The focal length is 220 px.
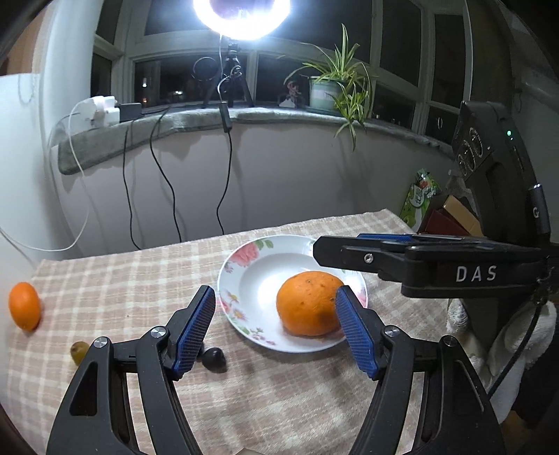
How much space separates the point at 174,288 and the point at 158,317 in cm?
5.0

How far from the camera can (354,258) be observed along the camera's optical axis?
0.109 meters

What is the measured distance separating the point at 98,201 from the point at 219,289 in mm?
420

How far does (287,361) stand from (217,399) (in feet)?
0.270

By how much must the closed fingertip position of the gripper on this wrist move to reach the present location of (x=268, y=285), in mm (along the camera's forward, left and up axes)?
(143, 9, -34)

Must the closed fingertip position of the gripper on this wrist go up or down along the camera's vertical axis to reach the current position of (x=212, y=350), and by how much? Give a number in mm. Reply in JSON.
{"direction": "down", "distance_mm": 79}

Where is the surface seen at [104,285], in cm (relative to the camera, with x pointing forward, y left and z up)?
(23.5, 25.2, -7.8)

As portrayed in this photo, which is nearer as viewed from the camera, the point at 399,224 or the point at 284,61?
the point at 399,224

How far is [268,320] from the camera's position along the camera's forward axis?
0.229 m

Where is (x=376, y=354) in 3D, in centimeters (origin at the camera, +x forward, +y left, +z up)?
(6.5, -3.8, -4.6)

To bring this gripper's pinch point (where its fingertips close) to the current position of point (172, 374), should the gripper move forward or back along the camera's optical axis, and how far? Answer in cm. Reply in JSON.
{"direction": "back", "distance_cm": 7.1}

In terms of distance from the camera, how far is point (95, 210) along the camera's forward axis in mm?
391

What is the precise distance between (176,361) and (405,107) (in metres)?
2.134

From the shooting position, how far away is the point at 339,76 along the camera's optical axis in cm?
45.6

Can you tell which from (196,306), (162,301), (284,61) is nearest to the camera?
(196,306)

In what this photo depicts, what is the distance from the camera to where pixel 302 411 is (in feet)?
0.483

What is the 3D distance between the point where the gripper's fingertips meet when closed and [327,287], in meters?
0.086

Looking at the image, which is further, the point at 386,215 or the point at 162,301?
the point at 386,215

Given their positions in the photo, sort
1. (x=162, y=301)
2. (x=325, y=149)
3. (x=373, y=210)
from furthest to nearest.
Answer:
1. (x=373, y=210)
2. (x=325, y=149)
3. (x=162, y=301)

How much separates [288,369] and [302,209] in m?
0.494

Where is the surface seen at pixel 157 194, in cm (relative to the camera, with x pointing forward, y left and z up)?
(44.5, 27.7, 9.0)

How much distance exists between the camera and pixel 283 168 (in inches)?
20.92

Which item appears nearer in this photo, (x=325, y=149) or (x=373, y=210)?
(x=325, y=149)

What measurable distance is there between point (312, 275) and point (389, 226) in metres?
0.311

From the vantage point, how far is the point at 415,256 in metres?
0.066

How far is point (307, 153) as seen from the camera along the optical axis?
1.738ft

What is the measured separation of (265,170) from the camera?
20.33 inches
